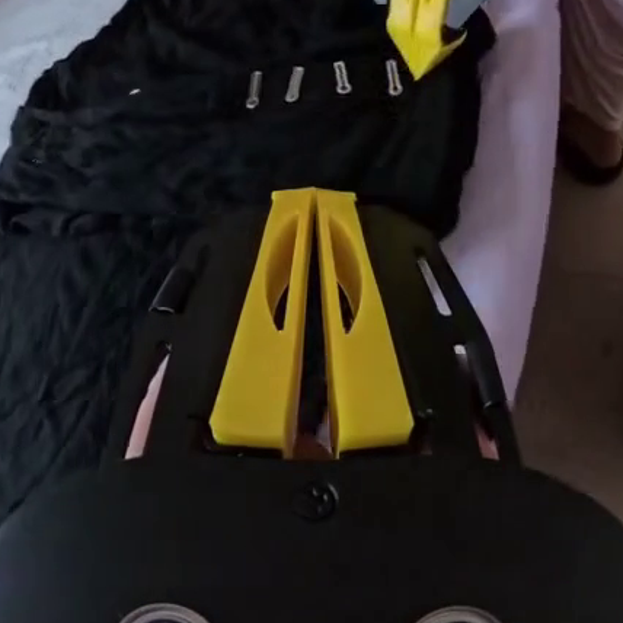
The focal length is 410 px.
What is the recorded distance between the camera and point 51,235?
33.8cm

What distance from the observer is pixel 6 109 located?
53.1 centimetres

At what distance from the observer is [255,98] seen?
0.257m

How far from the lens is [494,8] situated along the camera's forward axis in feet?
0.725

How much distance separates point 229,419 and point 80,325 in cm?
29.0

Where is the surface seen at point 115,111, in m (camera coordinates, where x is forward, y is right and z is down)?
(0.315, -0.183, -0.169)

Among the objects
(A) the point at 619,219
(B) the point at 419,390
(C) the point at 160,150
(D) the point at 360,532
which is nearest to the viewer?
(D) the point at 360,532

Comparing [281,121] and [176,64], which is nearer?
[281,121]

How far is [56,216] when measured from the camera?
33.1 centimetres

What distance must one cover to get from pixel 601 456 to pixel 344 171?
70.7cm

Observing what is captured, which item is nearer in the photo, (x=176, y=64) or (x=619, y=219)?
(x=176, y=64)

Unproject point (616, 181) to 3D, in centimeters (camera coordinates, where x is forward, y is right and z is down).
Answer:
(63.1, 59.3, -20.8)

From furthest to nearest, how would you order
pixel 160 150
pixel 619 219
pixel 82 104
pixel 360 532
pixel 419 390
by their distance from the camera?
pixel 619 219 → pixel 82 104 → pixel 160 150 → pixel 419 390 → pixel 360 532

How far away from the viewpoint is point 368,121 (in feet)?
0.739

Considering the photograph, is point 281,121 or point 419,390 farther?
point 281,121

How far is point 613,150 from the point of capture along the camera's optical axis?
1.929 feet

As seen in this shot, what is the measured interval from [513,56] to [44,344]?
437mm

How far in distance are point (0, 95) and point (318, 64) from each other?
72.1 centimetres

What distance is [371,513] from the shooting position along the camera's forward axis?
2.21 inches

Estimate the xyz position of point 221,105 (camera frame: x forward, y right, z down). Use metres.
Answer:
(0.268, -0.068, -0.147)

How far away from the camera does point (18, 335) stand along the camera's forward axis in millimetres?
347

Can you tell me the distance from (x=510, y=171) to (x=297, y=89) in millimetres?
149

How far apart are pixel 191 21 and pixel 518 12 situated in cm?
31.2
